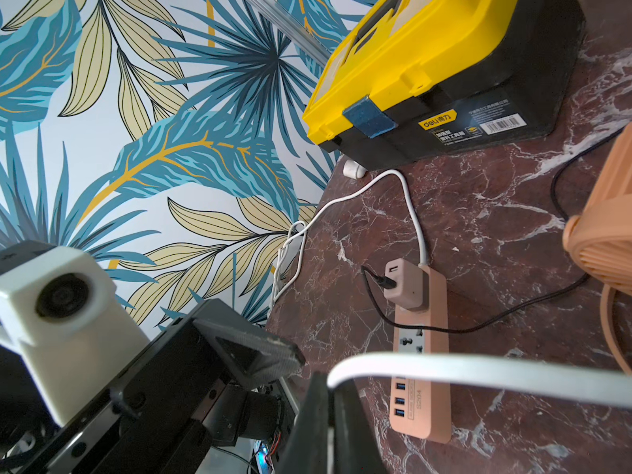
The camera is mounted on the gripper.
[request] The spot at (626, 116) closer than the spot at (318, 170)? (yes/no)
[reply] yes
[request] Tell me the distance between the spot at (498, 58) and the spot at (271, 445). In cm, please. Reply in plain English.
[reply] About 56cm, straight-line.
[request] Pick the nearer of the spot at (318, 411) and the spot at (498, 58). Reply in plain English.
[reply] That's the spot at (318, 411).
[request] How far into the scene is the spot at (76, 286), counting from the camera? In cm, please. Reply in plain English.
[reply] Estimated at 13cm.
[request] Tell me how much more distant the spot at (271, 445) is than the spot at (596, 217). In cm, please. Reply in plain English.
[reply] 33cm, approximately.
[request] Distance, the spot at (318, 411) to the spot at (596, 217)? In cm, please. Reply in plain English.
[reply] I'd say 14cm.
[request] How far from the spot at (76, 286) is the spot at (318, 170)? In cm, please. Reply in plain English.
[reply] I'd say 71cm.
